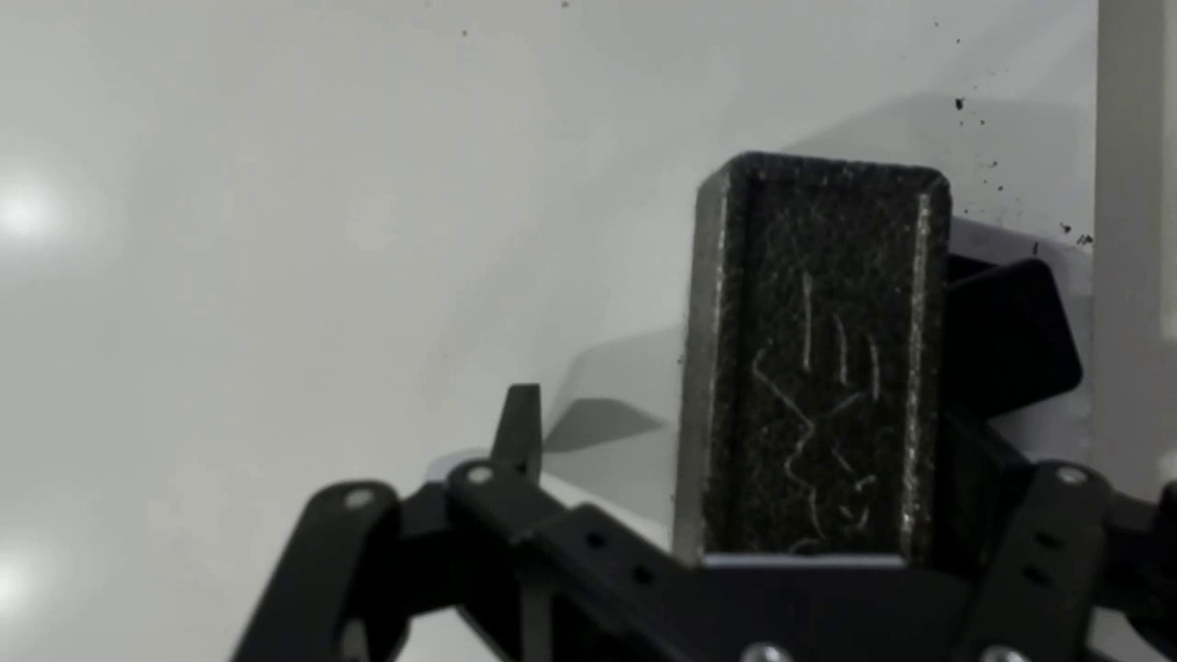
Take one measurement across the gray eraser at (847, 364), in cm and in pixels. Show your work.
Real size ≈ 5.3 cm
Edge pixels: (687, 354), (938, 370)
Size in pixels = sqrt((938 - 687)^2 + (370 - 354)^2) = 252 px
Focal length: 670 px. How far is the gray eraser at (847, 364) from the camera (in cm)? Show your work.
Distance from the camera = focal length * real size / size in pixels = 670 * 5.3 / 252 = 14.1 cm
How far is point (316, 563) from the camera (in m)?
0.09
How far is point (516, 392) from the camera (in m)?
0.15
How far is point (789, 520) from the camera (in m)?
0.14
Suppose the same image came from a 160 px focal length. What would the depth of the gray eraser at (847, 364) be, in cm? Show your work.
Distance from the camera = focal length * real size / size in pixels = 160 * 5.3 / 252 = 3.4 cm
